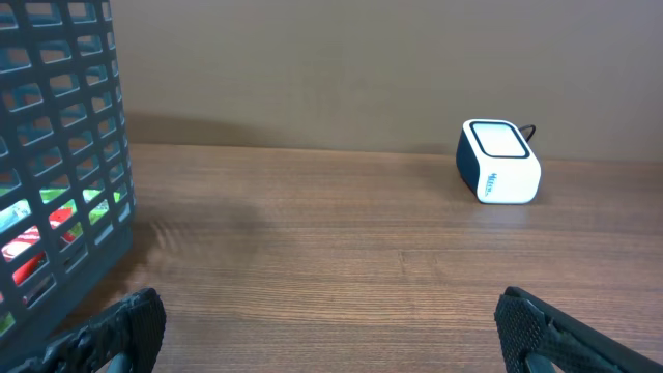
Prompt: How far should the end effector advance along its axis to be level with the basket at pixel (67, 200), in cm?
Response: Close to 16.0 cm.

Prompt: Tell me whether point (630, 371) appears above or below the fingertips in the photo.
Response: Point (630, 371) appears below the fingertips in the photo.

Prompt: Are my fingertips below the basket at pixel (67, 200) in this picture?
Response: Yes.

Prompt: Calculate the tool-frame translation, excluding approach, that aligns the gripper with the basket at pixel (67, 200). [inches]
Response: Move 8.2 in to the left and 2.1 in down.

